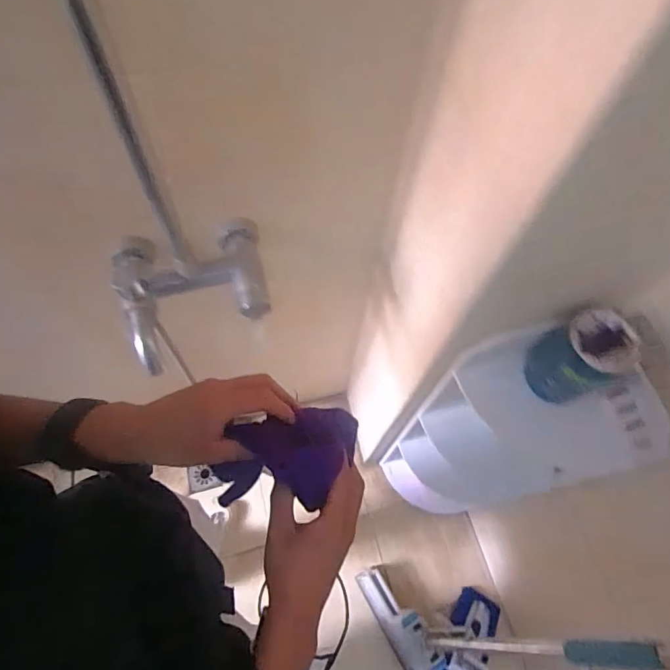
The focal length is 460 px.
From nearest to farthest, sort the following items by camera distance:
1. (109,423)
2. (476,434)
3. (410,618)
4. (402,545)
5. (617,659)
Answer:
1. (109,423)
2. (617,659)
3. (476,434)
4. (410,618)
5. (402,545)

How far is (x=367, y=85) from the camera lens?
1.807 feet

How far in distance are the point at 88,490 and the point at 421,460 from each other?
749mm

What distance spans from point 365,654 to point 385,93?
1.243 m

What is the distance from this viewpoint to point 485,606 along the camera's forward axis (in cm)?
123.0

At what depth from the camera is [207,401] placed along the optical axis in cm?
38.9

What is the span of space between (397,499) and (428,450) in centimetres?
34.9

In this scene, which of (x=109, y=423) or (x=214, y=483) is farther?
(x=214, y=483)

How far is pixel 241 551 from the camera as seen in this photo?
1281 millimetres

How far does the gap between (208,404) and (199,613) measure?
26.0 centimetres

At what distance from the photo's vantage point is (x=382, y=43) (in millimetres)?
497

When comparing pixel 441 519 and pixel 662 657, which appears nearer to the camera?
pixel 662 657

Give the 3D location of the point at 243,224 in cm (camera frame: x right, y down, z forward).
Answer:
(-13.0, -15.6, 64.7)

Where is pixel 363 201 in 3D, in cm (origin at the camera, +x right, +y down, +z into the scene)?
(4.6, -21.2, 72.1)

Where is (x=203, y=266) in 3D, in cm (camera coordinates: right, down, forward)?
(-17.8, -9.3, 62.0)

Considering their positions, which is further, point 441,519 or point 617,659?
point 441,519

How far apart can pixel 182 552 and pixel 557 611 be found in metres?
1.012

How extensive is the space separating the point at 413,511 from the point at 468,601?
26.4 cm

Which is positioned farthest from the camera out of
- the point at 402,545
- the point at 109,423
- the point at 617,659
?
the point at 402,545

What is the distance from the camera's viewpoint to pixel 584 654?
64.4 centimetres

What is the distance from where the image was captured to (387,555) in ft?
4.230

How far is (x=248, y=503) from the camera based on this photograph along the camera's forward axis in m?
1.373

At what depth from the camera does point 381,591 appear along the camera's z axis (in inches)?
47.62
